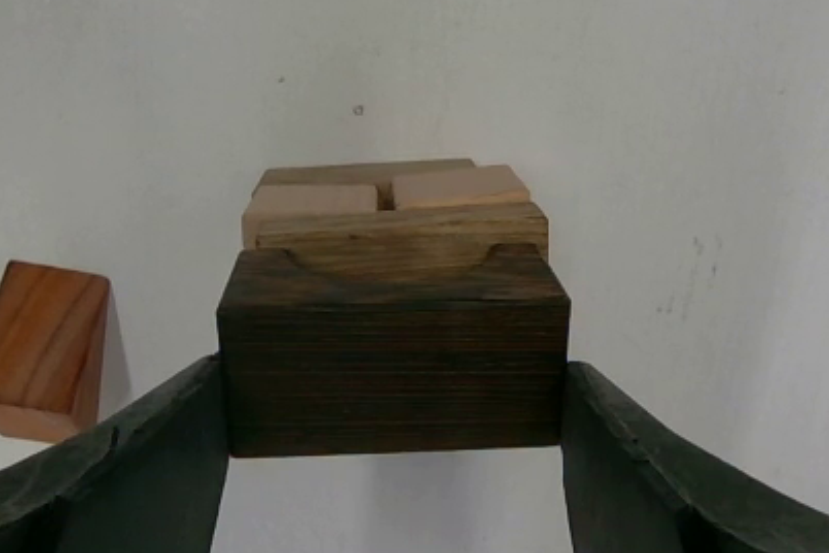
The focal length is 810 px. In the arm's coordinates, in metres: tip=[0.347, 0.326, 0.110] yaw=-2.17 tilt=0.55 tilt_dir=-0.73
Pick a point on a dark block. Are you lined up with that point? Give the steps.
Dark block: pixel (390, 358)
Spot straight below the gripper: (395, 377)
Offset right in the picture: about -0.001 m
Offset up in the picture: about 0.008 m
Picture right, in the arm's axes = (cos(yaw), sin(yaw)) = (cos(-2.17), sin(-2.17)) = (-0.564, -0.826)
Picture up, in the arm's axes = (-sin(yaw), cos(yaw)) = (0.826, -0.564)
Move = offset right * picture right + offset up * picture up = -0.001 * (-0.564, -0.826) + 0.008 * (0.826, -0.564) = (0.007, -0.004) m
Goal = tip + move = (0.347, 0.326) + (0.007, -0.004) = (0.354, 0.322) m
Length of the move = sqrt(0.007^2 + (-0.004)^2) = 0.008 m
Lined up (within 0.02 m)? 0.008 < 0.02, so yes
